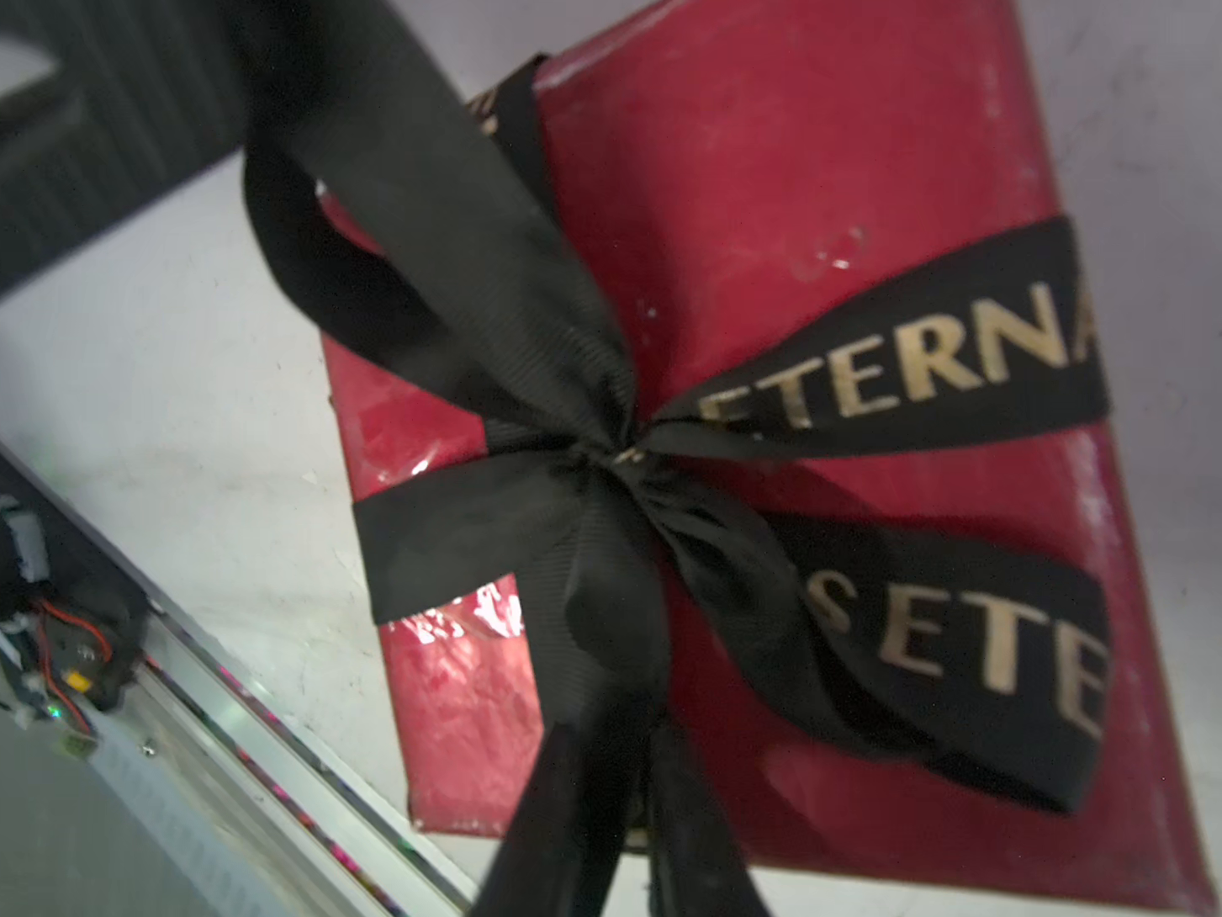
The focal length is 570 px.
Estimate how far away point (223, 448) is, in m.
0.26
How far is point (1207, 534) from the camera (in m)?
0.13
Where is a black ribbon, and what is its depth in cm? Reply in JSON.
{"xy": [942, 656], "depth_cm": 6.9}
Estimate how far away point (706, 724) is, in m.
0.09
